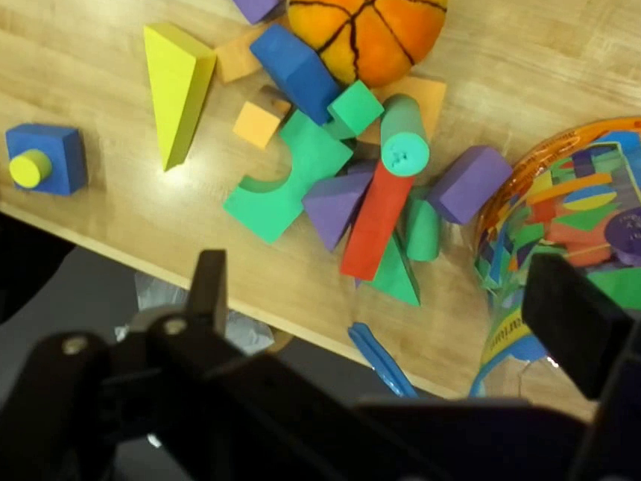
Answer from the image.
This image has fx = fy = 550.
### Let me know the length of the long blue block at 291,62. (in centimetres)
About 9 cm

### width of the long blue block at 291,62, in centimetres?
About 5 cm

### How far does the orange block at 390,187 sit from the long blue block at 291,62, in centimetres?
About 15 cm

